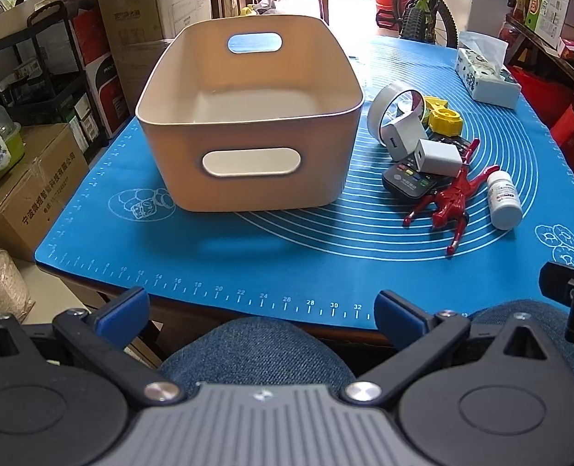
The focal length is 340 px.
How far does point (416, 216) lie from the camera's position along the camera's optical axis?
1.108 ft

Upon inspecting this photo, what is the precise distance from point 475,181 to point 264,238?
250 millimetres

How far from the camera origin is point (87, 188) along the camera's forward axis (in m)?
0.372

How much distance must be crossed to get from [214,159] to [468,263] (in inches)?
11.60

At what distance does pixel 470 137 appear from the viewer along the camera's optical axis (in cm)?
42.8

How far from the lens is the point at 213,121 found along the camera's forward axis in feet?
1.468

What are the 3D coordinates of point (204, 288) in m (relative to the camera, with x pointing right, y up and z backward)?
(-0.072, -0.049, -0.291)

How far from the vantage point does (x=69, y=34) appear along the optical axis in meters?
0.814

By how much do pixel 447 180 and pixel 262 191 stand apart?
0.666 feet

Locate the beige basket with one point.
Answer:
(250, 153)

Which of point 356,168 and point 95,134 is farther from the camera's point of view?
point 95,134

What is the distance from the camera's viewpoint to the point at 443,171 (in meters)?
0.339

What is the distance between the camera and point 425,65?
581mm

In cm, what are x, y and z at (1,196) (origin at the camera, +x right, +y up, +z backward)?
(-76.1, 8.4, -67.7)

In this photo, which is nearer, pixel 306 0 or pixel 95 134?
pixel 95 134

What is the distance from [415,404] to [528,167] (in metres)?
0.479

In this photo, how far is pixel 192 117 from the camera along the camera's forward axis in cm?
44.5

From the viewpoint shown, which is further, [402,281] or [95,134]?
[95,134]
